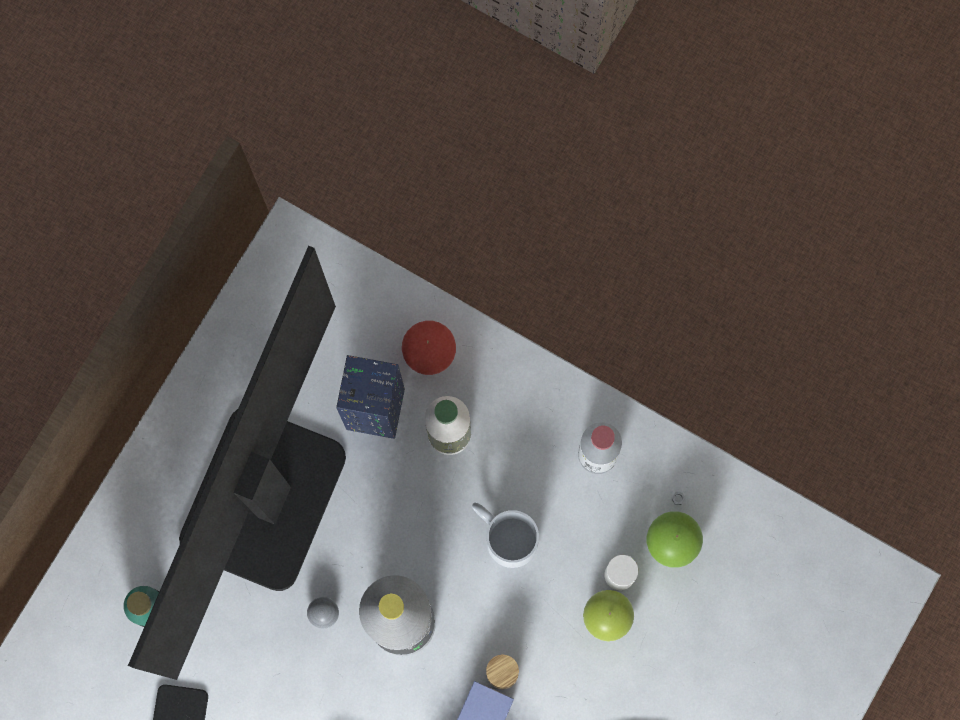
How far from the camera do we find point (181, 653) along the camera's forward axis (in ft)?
8.931

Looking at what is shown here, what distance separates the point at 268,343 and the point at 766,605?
811 millimetres

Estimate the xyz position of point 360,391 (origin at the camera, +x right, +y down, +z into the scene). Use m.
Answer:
(-0.154, 0.041, 2.748)

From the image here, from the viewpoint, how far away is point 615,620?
2.814m

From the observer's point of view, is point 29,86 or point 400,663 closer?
point 400,663

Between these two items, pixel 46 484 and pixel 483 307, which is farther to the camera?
pixel 483 307

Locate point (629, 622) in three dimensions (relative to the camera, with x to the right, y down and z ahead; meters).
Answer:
(0.198, 0.347, 2.825)

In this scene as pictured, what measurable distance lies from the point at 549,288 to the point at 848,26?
710mm

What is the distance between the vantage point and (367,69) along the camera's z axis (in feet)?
12.345

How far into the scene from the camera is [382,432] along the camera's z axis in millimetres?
2885

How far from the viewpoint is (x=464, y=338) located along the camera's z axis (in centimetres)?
294.9

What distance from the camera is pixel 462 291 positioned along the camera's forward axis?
3.686 meters

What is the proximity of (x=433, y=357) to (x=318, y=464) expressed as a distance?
216mm

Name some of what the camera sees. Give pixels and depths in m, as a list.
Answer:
- monitor (248, 490): 2.631 m
- box (370, 396): 2.747 m

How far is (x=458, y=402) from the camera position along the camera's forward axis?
278.8 centimetres

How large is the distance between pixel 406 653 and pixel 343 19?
54.86 inches

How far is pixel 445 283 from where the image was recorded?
12.102 ft

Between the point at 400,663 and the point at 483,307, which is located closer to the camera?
the point at 400,663
